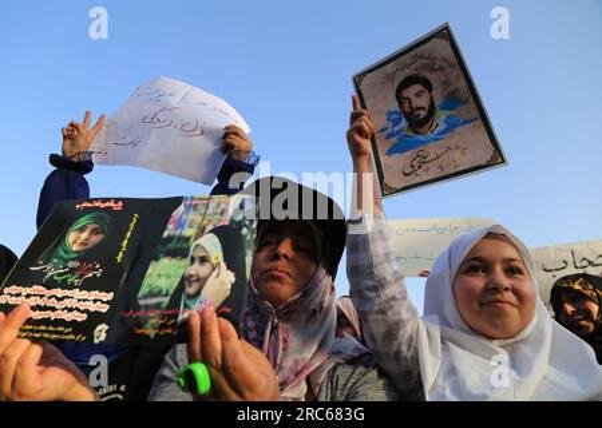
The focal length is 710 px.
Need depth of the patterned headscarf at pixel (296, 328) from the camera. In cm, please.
123.7 centimeters
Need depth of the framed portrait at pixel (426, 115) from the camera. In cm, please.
139.5 centimeters
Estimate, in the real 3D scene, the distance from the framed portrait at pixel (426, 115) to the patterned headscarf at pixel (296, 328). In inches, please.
19.4 inches
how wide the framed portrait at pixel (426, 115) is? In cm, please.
21.4 centimeters
